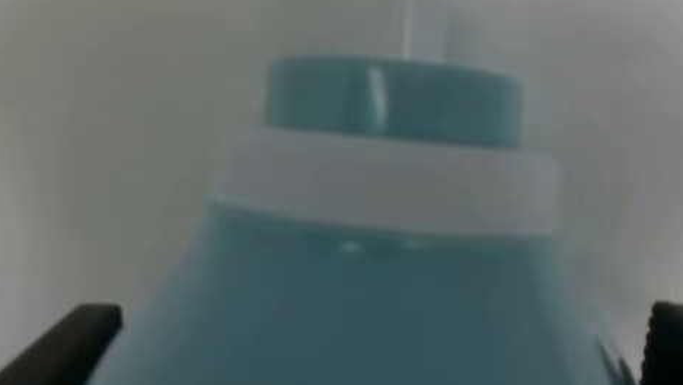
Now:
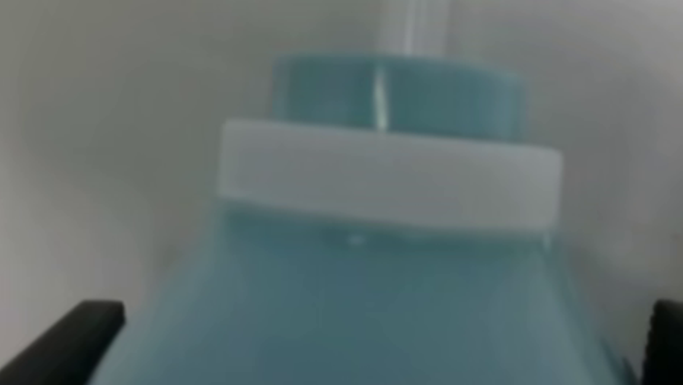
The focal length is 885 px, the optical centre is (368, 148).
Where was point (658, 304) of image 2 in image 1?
on the gripper
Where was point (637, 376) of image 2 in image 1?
on the gripper
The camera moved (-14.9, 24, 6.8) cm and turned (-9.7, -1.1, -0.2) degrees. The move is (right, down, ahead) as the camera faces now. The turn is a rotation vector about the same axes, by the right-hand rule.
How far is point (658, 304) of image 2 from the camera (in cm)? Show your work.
Same point in image 1: it moves with the camera, so can't triangulate
Depth by eye ≈ 11.9 cm
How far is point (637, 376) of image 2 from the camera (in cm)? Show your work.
Same point in image 1: it moves with the camera, so can't triangulate
Depth by eye ≈ 13.8 cm
